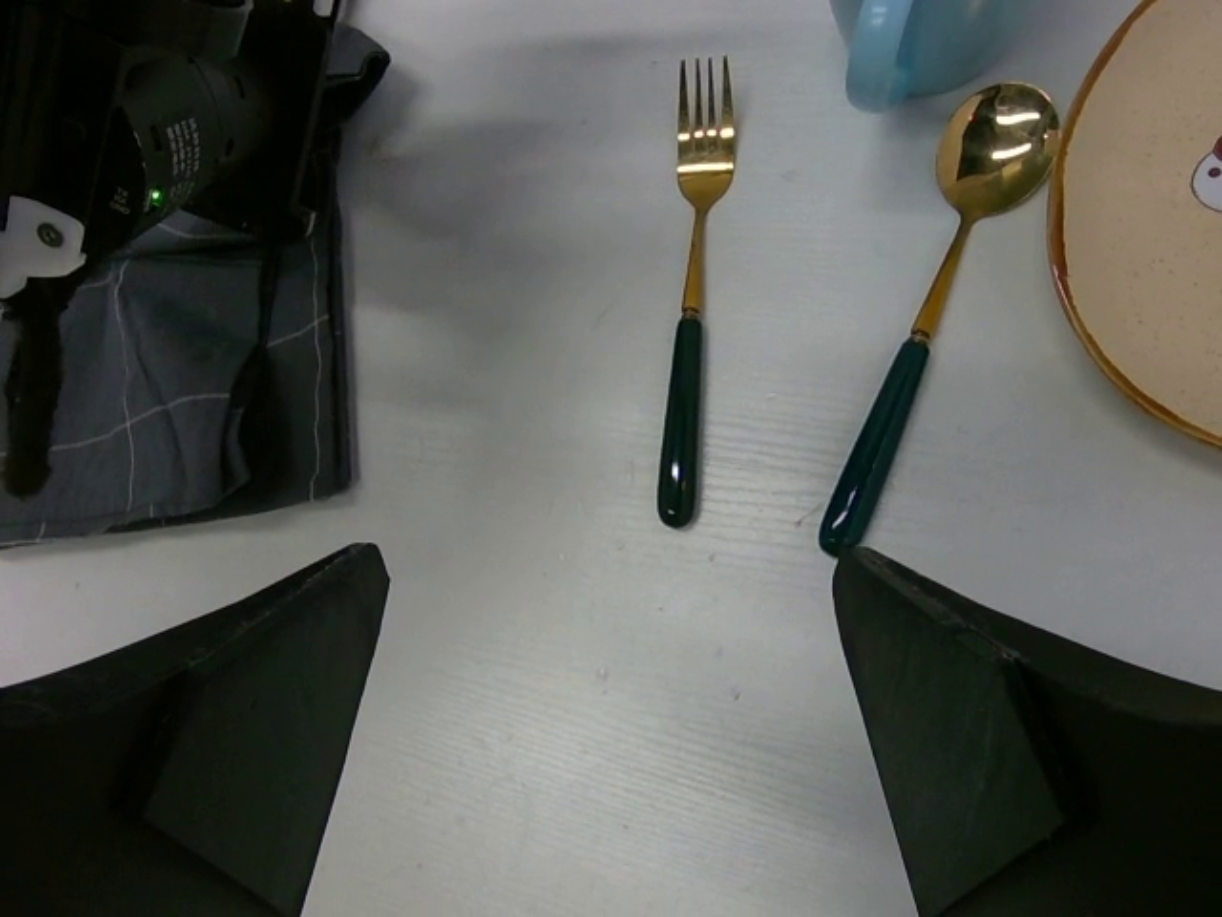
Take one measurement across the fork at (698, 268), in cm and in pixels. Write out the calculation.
Physical size ~ 19.5 cm
Edges: (685, 526), (710, 57)
Size in pixels = sqrt((710 - 685)**2 + (526 - 57)**2) = 470 px
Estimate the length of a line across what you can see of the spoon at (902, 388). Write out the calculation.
Physical size ~ 17.9 cm
Edges: (836, 554), (1024, 84)
Size in pixels = sqrt((1024 - 836)**2 + (554 - 84)**2) = 506 px
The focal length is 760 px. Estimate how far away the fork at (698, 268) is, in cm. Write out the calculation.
Distance = focal length * physical size / size in pixels = 760 * 19.5 / 470 = 31.5 cm
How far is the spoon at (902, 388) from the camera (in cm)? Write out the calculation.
Distance = focal length * physical size / size in pixels = 760 * 17.9 / 506 = 26.9 cm
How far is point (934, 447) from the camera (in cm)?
27.2
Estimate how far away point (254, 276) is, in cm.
37.2
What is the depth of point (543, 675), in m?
0.303
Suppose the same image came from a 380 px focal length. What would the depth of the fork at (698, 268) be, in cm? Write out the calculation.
Distance = focal length * physical size / size in pixels = 380 * 19.5 / 470 = 15.8 cm
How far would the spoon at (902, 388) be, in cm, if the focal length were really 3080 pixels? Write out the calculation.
Distance = focal length * physical size / size in pixels = 3080 * 17.9 / 506 = 109.0 cm
